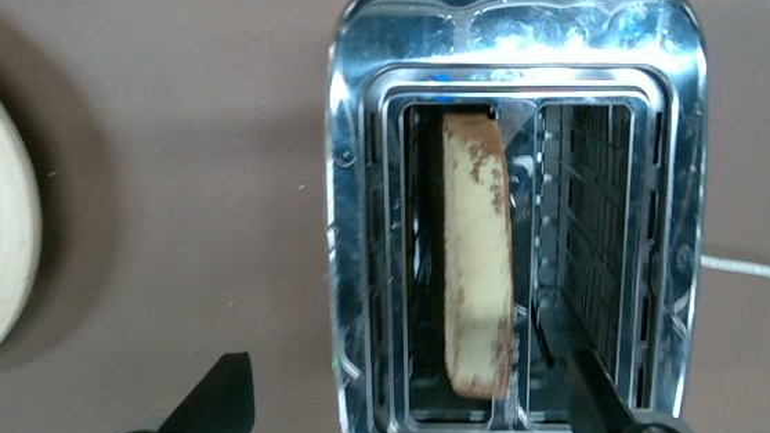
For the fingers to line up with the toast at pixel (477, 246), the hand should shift 22mm to the right.
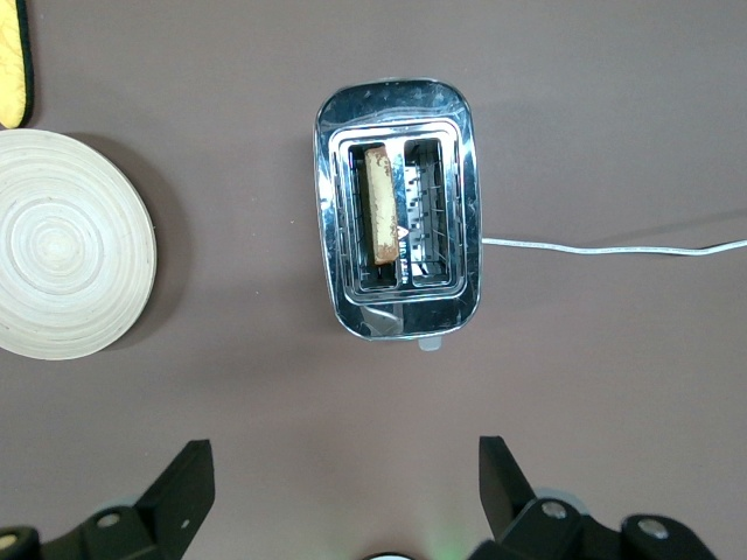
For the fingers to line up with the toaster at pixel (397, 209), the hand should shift 34mm to the right.
